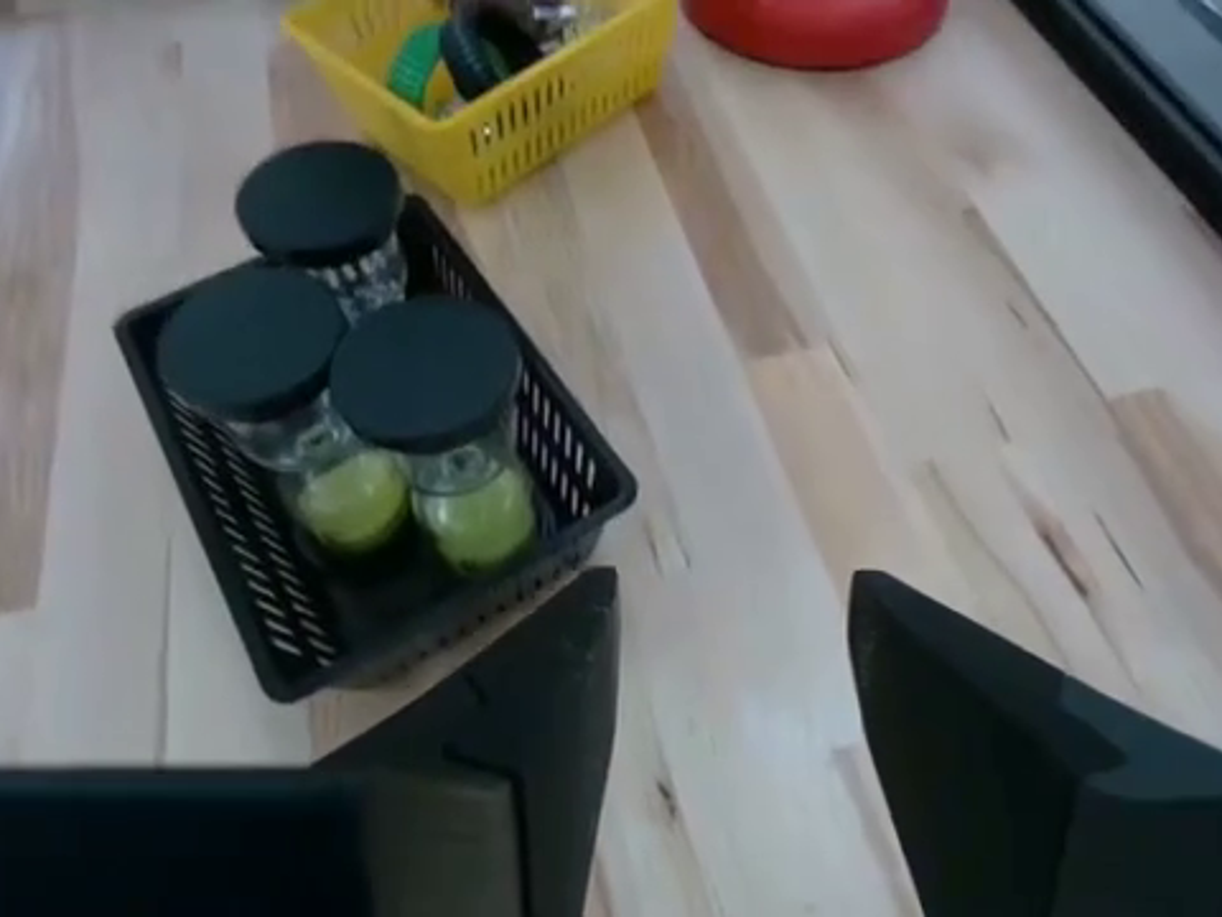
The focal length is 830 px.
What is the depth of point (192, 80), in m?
0.428
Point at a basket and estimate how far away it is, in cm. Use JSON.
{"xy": [337, 627], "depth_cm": 27.4}
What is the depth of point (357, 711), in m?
0.261
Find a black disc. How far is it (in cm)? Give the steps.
Position in the image: (428, 357)
Edges: (332, 375), (518, 375)
Apparent span = 518 − 332 = 186 px
Physical span ≈ 4.6 cm
Distance = focal length × physical span / apparent span = 830 × 4.6 / 186 = 20.5 cm
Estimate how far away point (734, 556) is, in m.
0.287
